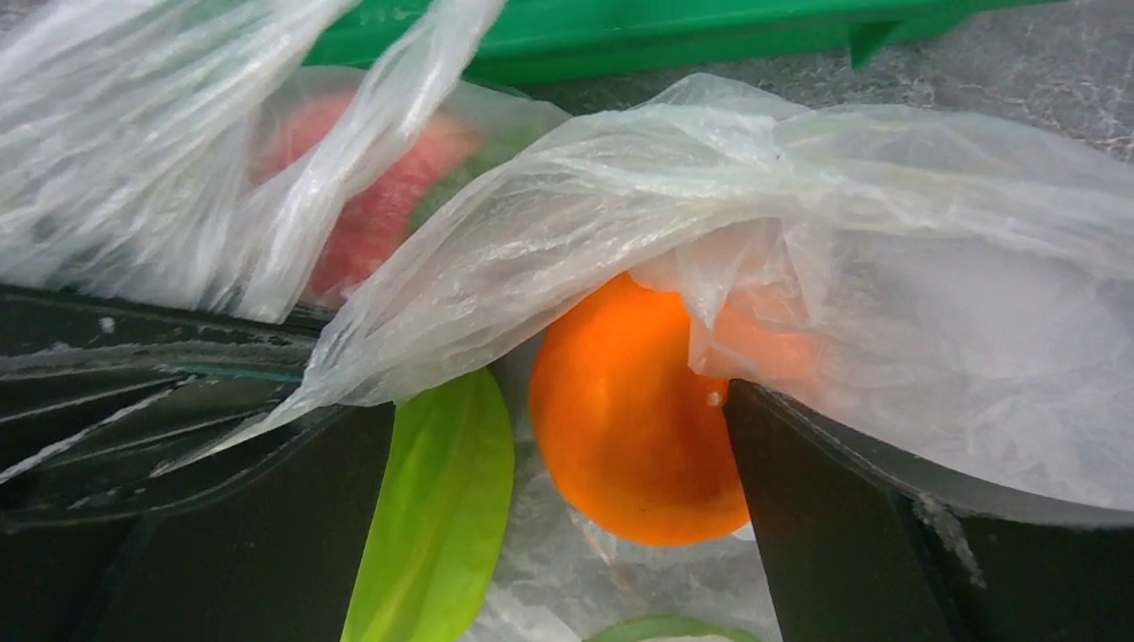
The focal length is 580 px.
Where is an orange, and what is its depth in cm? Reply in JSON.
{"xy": [635, 415], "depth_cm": 13.9}
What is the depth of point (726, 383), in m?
0.144
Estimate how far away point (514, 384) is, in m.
0.204
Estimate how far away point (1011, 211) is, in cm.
17.8
